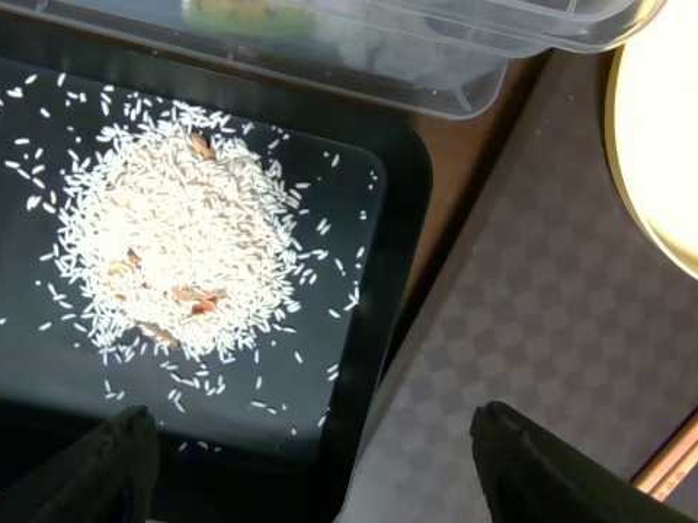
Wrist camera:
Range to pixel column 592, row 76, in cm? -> Close to 22.9 cm.
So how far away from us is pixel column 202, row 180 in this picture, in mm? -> 211 mm, roughly.
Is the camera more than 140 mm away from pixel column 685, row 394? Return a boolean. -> true
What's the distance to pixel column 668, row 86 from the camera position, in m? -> Somewhere near 0.231 m.
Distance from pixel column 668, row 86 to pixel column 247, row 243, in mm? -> I'd say 210 mm.
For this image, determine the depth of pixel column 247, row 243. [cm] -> It's about 21.8 cm away.
